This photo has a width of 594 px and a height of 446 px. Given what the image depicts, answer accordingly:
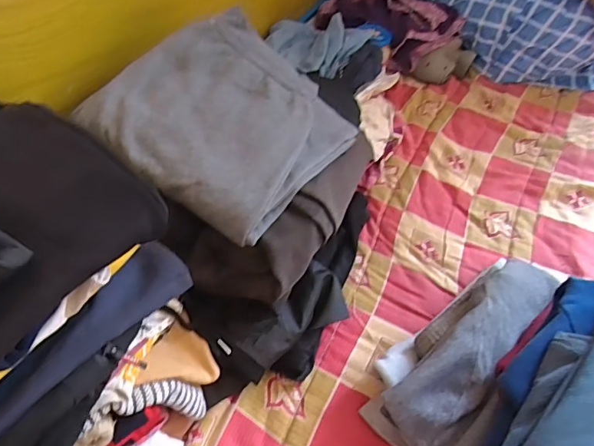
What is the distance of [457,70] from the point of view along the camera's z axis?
963 millimetres

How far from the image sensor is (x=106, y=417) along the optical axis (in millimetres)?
420

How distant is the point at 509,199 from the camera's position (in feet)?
2.540

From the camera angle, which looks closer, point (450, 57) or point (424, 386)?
point (424, 386)

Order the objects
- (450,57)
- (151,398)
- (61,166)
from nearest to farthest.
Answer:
1. (61,166)
2. (151,398)
3. (450,57)

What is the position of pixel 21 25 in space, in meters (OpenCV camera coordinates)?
(-0.275, -0.197, 0.451)

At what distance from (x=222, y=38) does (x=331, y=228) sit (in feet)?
0.852

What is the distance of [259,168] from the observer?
1.592ft

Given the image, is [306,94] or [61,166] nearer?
[61,166]

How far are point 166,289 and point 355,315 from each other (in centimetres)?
32.4

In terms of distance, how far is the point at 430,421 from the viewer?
1.596ft

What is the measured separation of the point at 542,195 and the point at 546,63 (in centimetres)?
29.3

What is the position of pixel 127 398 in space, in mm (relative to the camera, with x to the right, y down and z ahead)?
(-156, 161, 420)

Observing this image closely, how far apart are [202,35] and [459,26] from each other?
578 millimetres

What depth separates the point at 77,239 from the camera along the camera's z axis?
0.990 feet

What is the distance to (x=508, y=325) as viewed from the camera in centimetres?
54.2

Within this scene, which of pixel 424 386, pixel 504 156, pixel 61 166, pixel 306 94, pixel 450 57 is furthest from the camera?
pixel 450 57

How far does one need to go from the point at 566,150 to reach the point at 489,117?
0.143 meters

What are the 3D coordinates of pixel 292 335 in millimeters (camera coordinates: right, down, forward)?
(-6, 135, 554)

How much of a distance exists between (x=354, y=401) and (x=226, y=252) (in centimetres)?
24.9

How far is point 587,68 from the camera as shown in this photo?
94.3 centimetres

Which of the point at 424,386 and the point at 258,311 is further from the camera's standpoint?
the point at 258,311

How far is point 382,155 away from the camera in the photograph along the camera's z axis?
0.804 metres
